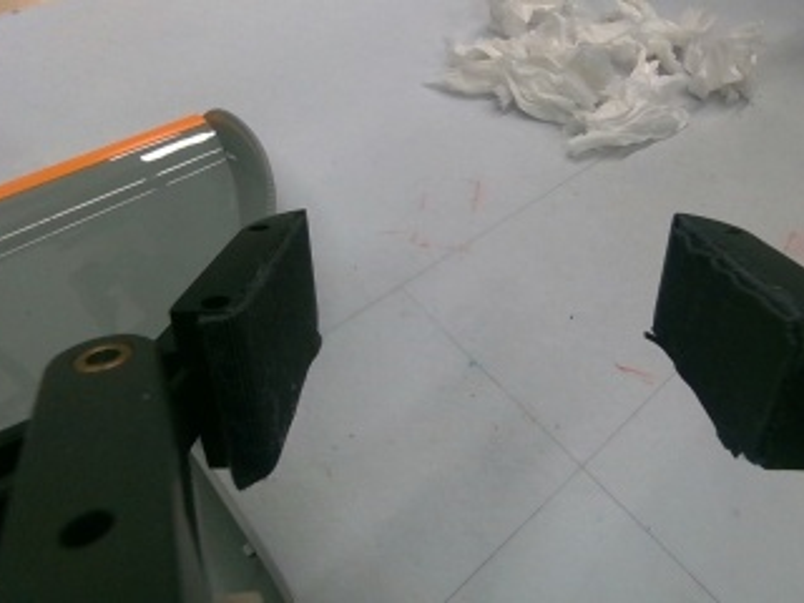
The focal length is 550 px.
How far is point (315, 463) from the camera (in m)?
0.168
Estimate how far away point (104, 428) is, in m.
0.064
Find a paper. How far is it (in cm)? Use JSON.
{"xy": [604, 69], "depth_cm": 29.3}
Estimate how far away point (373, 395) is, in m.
0.183
